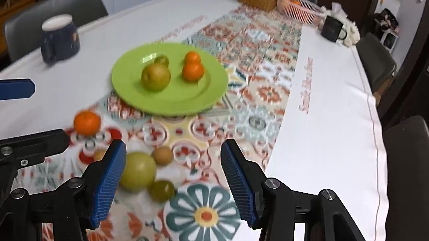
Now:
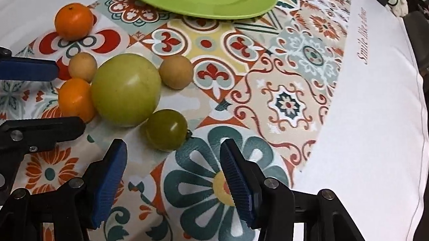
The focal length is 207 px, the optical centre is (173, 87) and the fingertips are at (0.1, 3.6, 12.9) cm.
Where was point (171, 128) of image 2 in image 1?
[165, 188]
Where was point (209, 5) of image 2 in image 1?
[178, 101]
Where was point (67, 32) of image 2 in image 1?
[84, 131]
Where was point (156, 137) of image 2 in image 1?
[157, 194]
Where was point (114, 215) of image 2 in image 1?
out of view
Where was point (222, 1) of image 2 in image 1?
[187, 96]
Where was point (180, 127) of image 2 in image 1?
[170, 187]
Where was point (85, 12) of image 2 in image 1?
[95, 118]
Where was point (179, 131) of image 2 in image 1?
[170, 189]
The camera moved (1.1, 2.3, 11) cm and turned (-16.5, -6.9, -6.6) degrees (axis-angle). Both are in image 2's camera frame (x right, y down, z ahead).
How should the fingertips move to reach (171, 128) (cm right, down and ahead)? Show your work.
Match in image 1: (165, 188)
Lens distortion: too large to triangulate
Depth ≈ 12.7 cm
Right of the camera = (x - centre x) * depth / focal length = (171 - 173) * 12.7 / 207 = -0.1 cm
Down from the camera = (y - centre y) * depth / focal length = (128 - 87) * 12.7 / 207 = 2.5 cm
From the fingertips = (right, down, depth) - fingertips = (-0.1, 2.5, 12.7) - (0.1, 3.6, 12.9) = (-0.2, -1.1, -0.2) cm
Between the fingers? maybe
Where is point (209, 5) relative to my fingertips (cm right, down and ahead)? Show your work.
Match in image 1: (178, 101)
Lens distortion: too large to triangulate
Depth ≈ 22.1 cm
Right of the camera ≈ 4.1 cm
Down from the camera ≈ -9.4 cm
From the fingertips = (right, down, depth) - fingertips = (4.1, -9.4, 22.1) - (0.1, 3.6, 12.9) = (4.0, -13.0, 9.2) cm
Between the fingers? no
